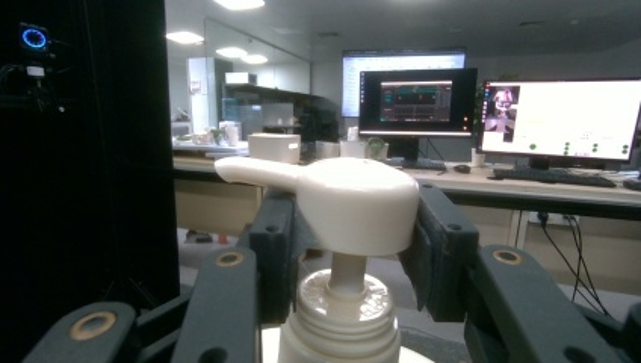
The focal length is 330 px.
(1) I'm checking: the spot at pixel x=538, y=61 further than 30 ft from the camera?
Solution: nope
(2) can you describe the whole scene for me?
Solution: a dark gripper is holding the white pump top of a bottle in the foreground. behind it there's a long desk with computer screens and a keyboard, and some cables hang down below. it looks like an office or lab with ceiling lights on.
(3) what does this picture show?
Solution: it shows a robot-style gripper closed around the white pump head of a bottle, with a desk and computer screens behind.
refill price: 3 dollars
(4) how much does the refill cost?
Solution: the refill costs 3 dollars.
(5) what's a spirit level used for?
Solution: it's used to check whether a surface is perfectly horizontal or vertical.
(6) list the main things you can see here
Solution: pump bottle, gripper, monitors, keyboard, desk, cables
